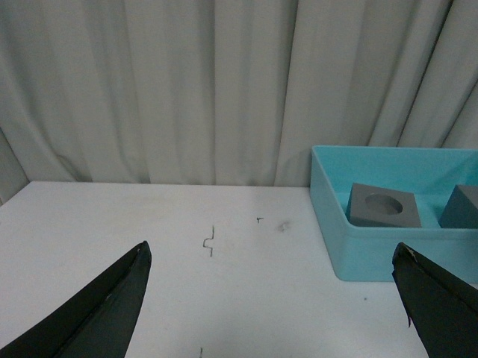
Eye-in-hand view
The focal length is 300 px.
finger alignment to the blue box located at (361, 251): right: 14.6 cm / down: 19.2 cm
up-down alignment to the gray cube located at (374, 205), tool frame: down: 17.6 cm
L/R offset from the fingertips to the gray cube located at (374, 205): right: 19.0 cm
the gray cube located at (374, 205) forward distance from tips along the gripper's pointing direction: 28.2 cm
